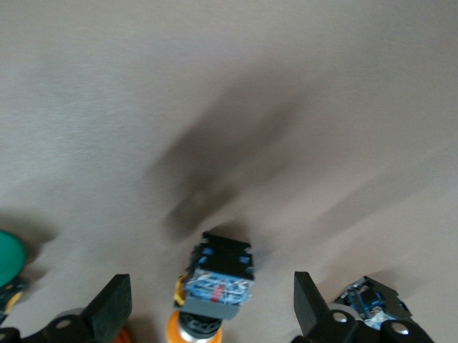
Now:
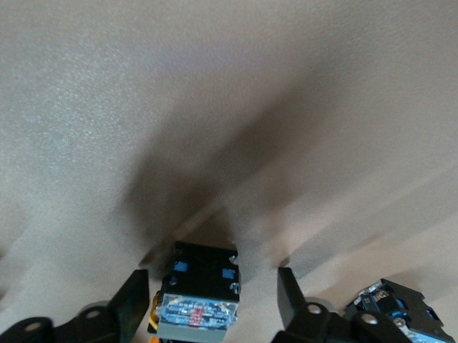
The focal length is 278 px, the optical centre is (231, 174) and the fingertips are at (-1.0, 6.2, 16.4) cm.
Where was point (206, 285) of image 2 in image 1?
[228, 266]
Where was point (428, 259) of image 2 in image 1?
[402, 260]
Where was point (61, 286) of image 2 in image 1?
[95, 267]
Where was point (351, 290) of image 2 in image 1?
[339, 285]
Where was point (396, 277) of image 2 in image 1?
[376, 275]
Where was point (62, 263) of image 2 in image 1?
[98, 244]
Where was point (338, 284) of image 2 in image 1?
[328, 279]
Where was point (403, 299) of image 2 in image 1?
[380, 292]
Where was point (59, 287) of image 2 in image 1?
[94, 268]
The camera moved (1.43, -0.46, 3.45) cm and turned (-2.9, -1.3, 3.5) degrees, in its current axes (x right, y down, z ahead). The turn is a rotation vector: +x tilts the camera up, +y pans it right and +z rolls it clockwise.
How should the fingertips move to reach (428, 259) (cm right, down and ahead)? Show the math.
Same point in image 1: (402, 260)
Lens distortion: small
With the camera's turn undone = (402, 260) rotated by (2.9, 1.3, -3.5) degrees = (413, 235)
Disparity in y = 235 − 259 = -24 px
Pixels from centre = 235 − 174 = 61 px
Depth = (focal length × move down − pixels from centre × move ahead) / disparity = (278 × (-0.46) − 61 × 3.45) / (-24) = (-127.88 − 210.45) / (-24) = -338.33 / (-24) = 14.1 cm
Right of the camera = (x − centre x) × depth / focal length = (428 − 231) × 14.1 / 278 = 10.0 cm
Down from the camera = (y − centre y) × depth / focal length = (259 − 174) × 14.1 / 278 = 4.3 cm
Offset = (right, down, depth) − fingertips = (10.0, 4.3, 14.1) − (-1.0, 6.2, 16.4) = (11.0, -1.9, -2.3) cm
Between the fingers? no
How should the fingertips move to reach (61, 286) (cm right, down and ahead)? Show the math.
Same point in image 1: (95, 267)
Lens distortion: small
With the camera's turn undone = (95, 267) rotated by (2.9, 1.3, -3.5) degrees = (110, 258)
Disparity in x = 110 − 61 = 49 px
Pixels from centre = 110 − 231 = -121 px
Depth = (focal length × move right − pixels from centre × move ahead) / disparity = (278 × 1.43 − (-121) × 3.45) / 49 = (397.54 − (-417.45)) / 49 = 814.99 / 49 = 16.6 cm
Right of the camera ≈ -10.3 cm
Down from the camera ≈ 6.8 cm
Offset = (right, down, depth) − fingertips = (-10.3, 6.8, 16.6) − (-1.0, 6.2, 16.4) = (-9.3, 0.6, 0.2) cm
Between the fingers? no
